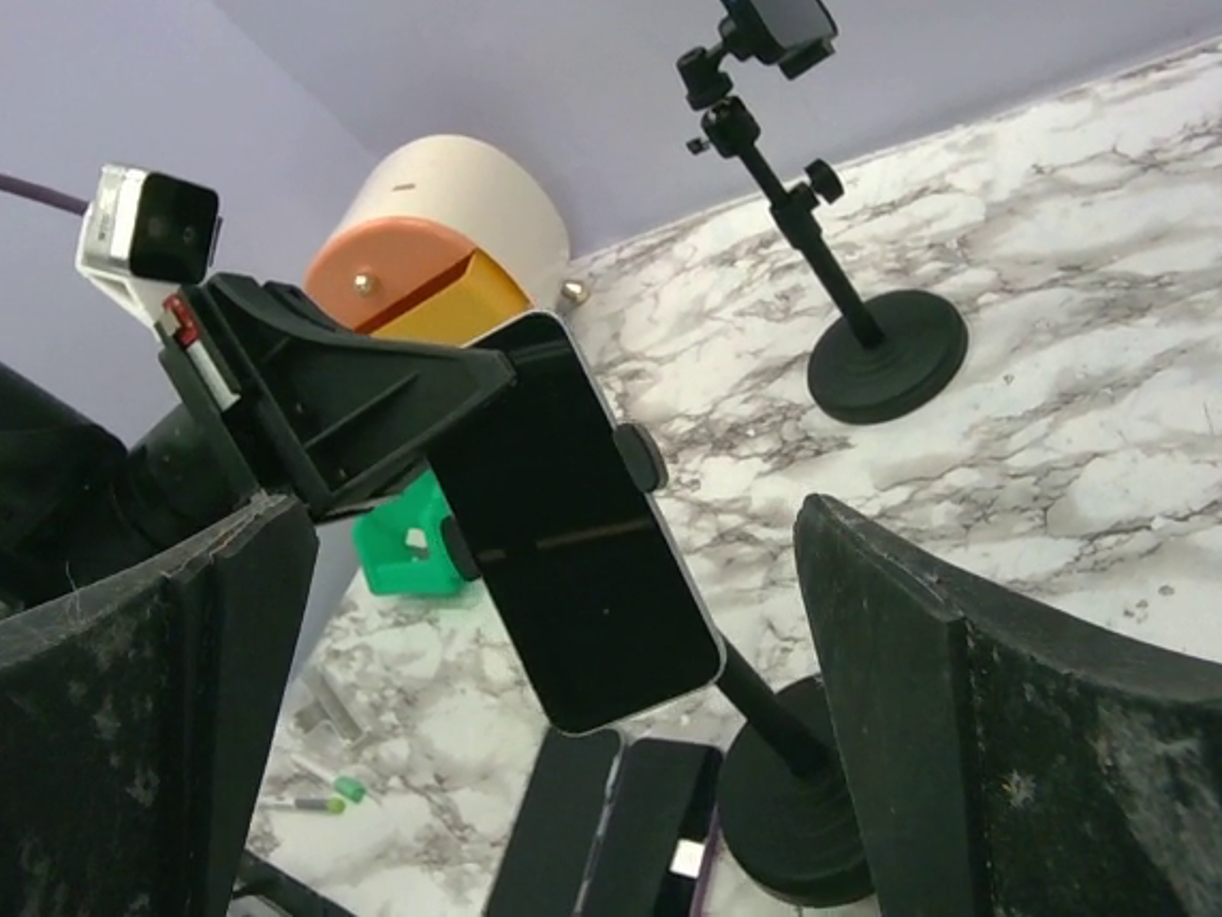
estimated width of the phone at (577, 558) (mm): 66
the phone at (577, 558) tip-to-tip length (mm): 121
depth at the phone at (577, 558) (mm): 298
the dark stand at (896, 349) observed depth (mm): 566
